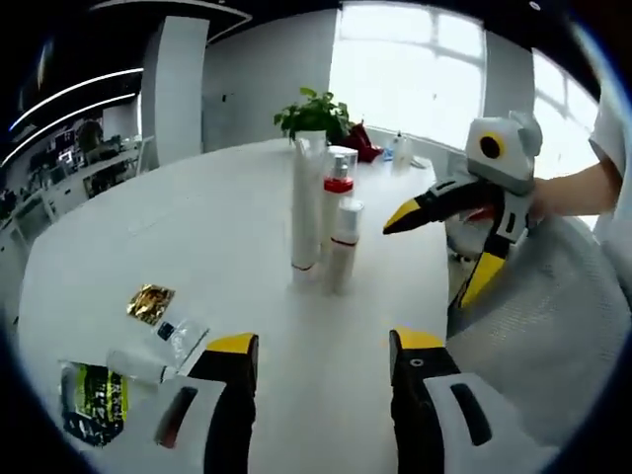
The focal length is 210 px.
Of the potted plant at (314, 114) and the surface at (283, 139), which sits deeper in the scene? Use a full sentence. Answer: Between the potted plant at (314, 114) and the surface at (283, 139), the greater distance from the camera belongs to the surface at (283, 139).
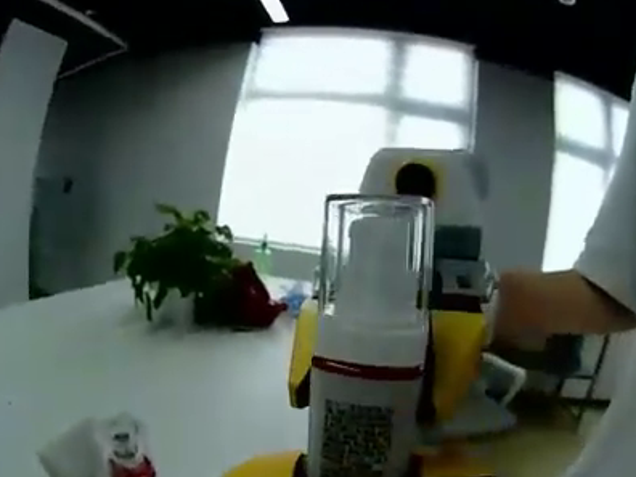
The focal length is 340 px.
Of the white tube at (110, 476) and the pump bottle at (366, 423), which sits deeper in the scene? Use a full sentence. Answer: Between the white tube at (110, 476) and the pump bottle at (366, 423), the greater distance from the camera belongs to the white tube.
